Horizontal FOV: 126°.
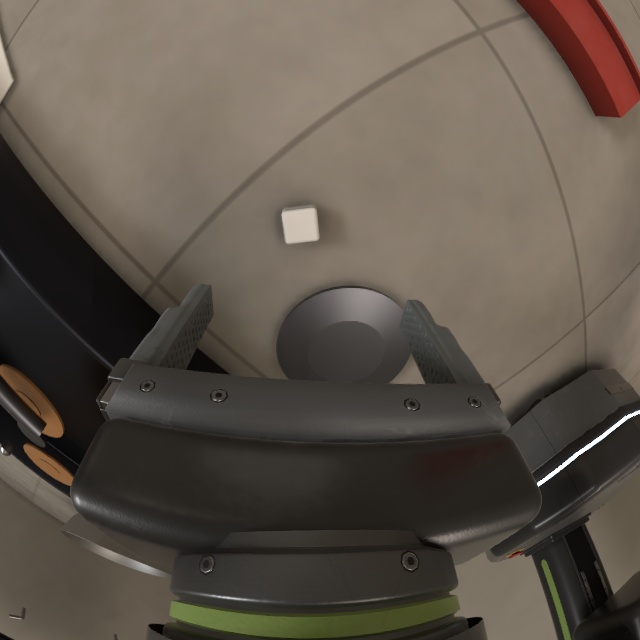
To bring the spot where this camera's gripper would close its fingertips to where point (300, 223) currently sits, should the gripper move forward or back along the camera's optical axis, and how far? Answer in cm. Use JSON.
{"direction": "forward", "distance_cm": 10.9}

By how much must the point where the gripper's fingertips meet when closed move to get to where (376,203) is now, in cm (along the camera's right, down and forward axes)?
(6.6, -11.7, 12.5)

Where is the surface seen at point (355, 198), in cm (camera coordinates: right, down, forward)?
(3.7, -12.8, 28.6)

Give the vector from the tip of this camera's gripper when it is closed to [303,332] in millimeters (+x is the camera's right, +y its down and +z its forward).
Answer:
(-14, 23, 187)

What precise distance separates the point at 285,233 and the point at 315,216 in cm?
3.4

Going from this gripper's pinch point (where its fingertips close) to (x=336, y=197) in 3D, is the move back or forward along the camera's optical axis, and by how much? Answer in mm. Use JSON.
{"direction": "forward", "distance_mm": 121}

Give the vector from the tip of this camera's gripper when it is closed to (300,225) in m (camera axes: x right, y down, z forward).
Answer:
(-0.013, -0.085, 0.110)

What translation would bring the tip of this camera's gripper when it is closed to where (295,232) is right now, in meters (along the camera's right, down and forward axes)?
(-0.018, -0.079, 0.113)

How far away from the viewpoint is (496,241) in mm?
312

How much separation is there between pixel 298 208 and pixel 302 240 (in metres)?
0.03

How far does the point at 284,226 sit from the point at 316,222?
1.25 inches

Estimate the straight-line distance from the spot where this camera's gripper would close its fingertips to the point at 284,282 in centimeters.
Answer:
17.6

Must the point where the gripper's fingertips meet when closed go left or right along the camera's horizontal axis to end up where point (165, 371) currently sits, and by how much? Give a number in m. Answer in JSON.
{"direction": "left", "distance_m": 0.037}

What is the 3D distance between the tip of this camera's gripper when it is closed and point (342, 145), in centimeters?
19.4

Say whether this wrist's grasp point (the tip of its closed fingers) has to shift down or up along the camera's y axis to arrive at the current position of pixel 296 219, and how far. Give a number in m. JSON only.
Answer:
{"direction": "up", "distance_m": 0.090}

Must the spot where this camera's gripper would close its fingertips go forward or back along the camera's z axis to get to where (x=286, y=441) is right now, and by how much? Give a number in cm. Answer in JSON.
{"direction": "back", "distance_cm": 10.3}

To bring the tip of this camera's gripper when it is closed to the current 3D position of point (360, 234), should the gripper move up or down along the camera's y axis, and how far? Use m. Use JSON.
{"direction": "up", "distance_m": 0.086}

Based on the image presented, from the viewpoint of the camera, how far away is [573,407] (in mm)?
384

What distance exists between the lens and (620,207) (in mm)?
273

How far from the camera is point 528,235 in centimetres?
30.7
